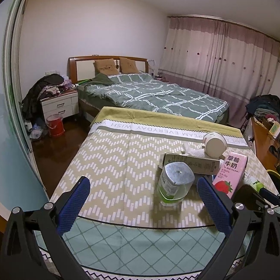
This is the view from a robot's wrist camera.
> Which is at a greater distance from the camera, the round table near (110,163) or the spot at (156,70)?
the spot at (156,70)
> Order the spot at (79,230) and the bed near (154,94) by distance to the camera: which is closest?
It looks like the spot at (79,230) is nearer.
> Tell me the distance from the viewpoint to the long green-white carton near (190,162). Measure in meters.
It's 0.230 meters away.
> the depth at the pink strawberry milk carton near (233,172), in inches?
8.0 inches from the camera.
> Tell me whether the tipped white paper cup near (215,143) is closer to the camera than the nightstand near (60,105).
Yes.
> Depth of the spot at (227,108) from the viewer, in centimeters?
It's about 173.7 centimeters away.
